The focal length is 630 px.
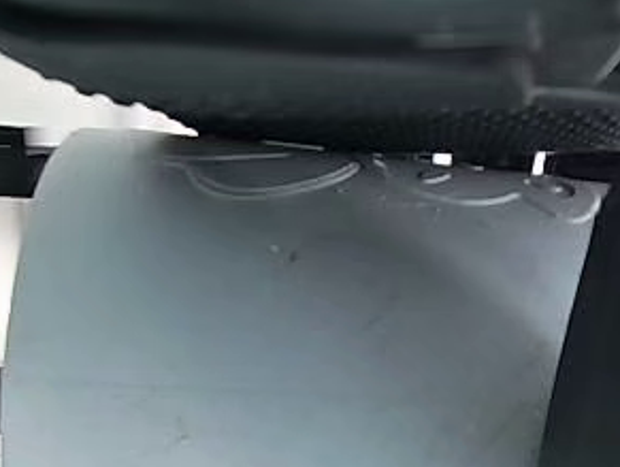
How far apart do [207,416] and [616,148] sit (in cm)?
5.8

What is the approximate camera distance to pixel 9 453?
0.071 metres

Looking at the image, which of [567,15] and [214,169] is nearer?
[567,15]

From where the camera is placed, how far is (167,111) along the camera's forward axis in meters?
0.078

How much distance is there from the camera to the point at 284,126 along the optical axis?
78mm

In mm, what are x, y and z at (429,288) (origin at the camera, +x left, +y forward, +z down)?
(-13, 70, 6)

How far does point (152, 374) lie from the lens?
70mm

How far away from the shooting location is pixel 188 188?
7.9 centimetres

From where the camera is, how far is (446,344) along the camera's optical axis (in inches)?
2.67

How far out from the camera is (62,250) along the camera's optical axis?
0.076 meters

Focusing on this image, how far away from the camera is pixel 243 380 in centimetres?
6.9

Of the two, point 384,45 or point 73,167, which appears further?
point 73,167

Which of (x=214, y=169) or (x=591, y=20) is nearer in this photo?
(x=591, y=20)

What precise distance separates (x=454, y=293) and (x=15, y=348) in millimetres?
48

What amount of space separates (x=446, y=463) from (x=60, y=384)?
43 millimetres

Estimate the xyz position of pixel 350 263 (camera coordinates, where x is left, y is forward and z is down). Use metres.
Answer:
(-0.005, 0.072, 0.003)

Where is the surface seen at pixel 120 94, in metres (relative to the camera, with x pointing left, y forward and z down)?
(0.019, 0.072, -0.014)

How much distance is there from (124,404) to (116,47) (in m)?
0.035

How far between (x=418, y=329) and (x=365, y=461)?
16 mm

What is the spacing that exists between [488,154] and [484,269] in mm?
21

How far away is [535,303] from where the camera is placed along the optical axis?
69 millimetres
